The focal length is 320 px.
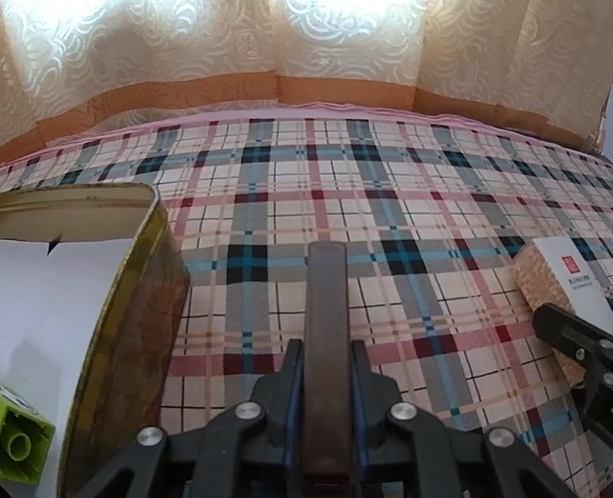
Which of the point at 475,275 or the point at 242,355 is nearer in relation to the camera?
the point at 242,355

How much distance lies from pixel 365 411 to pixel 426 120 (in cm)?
29.9

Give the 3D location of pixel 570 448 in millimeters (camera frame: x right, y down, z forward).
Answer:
(124, 92, 89)

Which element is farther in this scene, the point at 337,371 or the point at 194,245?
the point at 194,245

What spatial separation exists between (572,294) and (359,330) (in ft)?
0.354

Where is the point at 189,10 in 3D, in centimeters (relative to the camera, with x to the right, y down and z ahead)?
(-10.4, -20.9, 20.8)

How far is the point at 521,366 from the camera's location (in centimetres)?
12.2

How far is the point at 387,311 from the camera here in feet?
0.471

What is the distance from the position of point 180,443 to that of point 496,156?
0.323 metres

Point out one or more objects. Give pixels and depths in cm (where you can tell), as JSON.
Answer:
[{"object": "open gold tin", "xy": [125, 289], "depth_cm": 8.8}, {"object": "dark brown bar", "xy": [327, 330], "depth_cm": 11.0}, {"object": "green block", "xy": [7, 427]}]

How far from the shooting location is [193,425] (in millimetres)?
104

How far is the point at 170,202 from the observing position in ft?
0.632

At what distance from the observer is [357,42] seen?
9.83 inches

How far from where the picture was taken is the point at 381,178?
0.217 meters

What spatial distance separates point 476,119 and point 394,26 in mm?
150

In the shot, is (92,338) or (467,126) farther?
(467,126)

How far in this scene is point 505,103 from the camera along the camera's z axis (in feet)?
0.984

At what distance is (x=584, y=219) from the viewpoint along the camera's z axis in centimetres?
21.0
